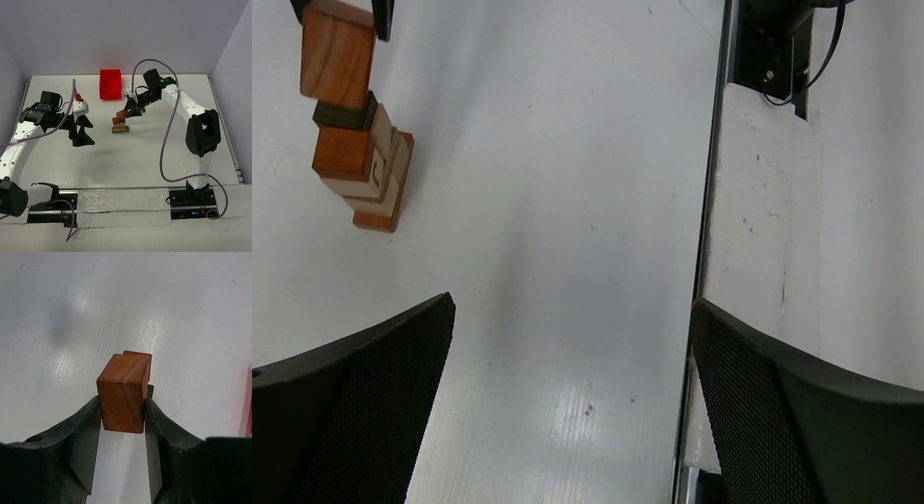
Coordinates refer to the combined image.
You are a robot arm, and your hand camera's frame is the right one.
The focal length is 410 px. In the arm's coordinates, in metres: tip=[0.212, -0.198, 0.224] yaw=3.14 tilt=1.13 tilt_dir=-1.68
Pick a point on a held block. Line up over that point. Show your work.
Held block: at (336, 53)
Going straight down, the gripper lands at: (528, 333)
Error right in the image ≈ -0.112 m
Error up in the image ≈ 0.127 m
Image right, in the arm's axes = (cos(yaw), sin(yaw)) = (cos(3.14), sin(3.14)) = (-1.000, 0.002)
Image up, in the arm's axes = (-sin(yaw), cos(yaw)) = (-0.002, -1.000)
Move = error right × image right + error up × image up = -0.112 × (-1.000, 0.002) + 0.127 × (-0.002, -1.000) = (0.112, -0.127) m
Goal = tip + move = (0.212, -0.198) + (0.112, -0.127) = (0.324, -0.325) m
Distance to move = √(0.112² + (-0.127)²) = 0.169 m
Lined up to begin with (within 0.02 m)? 0.169 ≥ 0.02, so no
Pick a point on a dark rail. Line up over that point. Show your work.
Dark rail: at (707, 210)
Going straight down, the gripper lands at: (528, 333)
Error right in the image ≈ 0.182 m
Error up in the image ≈ 0.131 m
Image right, in the arm's axes = (cos(yaw), sin(yaw)) = (cos(3.14), sin(3.14)) = (-1.000, 0.002)
Image up, in the arm's axes = (-sin(yaw), cos(yaw)) = (-0.002, -1.000)
Move = error right × image right + error up × image up = 0.182 × (-1.000, 0.002) + 0.131 × (-0.002, -1.000) = (-0.182, -0.131) m
Goal = tip + move = (0.212, -0.198) + (-0.182, -0.131) = (0.030, -0.329) m
Distance to move = √((-0.182)² + (-0.131)²) = 0.224 m
Lined up to begin with (within 0.02 m)? 0.224 ≥ 0.02, so no
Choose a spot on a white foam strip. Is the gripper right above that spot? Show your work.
White foam strip: at (767, 242)
Going straight down, the gripper lands at: (528, 333)
Error right in the image ≈ 0.246 m
Error up in the image ≈ 0.099 m
Image right, in the arm's axes = (cos(yaw), sin(yaw)) = (cos(3.14), sin(3.14)) = (-1.000, 0.002)
Image up, in the arm's axes = (-sin(yaw), cos(yaw)) = (-0.002, -1.000)
Move = error right × image right + error up × image up = 0.246 × (-1.000, 0.002) + 0.099 × (-0.002, -1.000) = (-0.246, -0.099) m
Goal = tip + move = (0.212, -0.198) + (-0.246, -0.099) = (-0.034, -0.297) m
Distance to move = √((-0.246)² + (-0.099)²) = 0.265 m
Lined up (within 0.02 m)? 0.265 ≥ 0.02, so no
